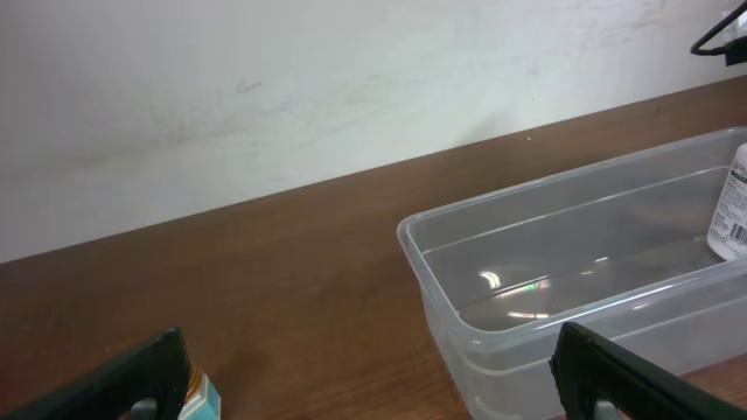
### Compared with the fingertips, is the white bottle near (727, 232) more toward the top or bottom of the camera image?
Top

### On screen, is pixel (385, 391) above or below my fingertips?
Below

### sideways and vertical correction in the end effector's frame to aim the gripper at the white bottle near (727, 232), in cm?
30.2 centimetres to the right and 8.6 centimetres down

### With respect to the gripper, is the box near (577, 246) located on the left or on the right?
Right

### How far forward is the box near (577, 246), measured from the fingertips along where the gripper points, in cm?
22.0 centimetres

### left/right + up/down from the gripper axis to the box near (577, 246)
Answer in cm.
18.2 centimetres to the right and 10.6 centimetres down

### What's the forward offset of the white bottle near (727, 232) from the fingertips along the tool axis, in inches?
8.2 inches

